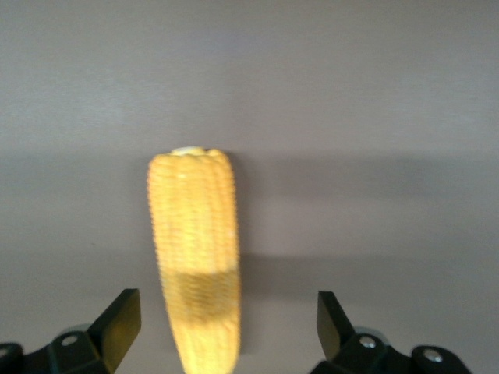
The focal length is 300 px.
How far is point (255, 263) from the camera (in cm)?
22.0
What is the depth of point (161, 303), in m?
0.229
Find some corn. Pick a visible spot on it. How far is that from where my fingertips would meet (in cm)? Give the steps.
Where the fingertips would meet: pixel (231, 298), depth: about 16.4 cm
Corn: pixel (189, 179), depth: about 16.5 cm
Ahead = object depth - fingertip depth = 16.5 - 16.4 = 0.1 cm
Right of the fingertips: about -2.3 cm
Down from the fingertips: about -6.4 cm
Total distance = sqrt(ahead^2 + right^2 + down^2) = sqrt(0.1^2 + (-2.3)^2 + (-6.4)^2) = 6.8 cm
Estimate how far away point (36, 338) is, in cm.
23.9
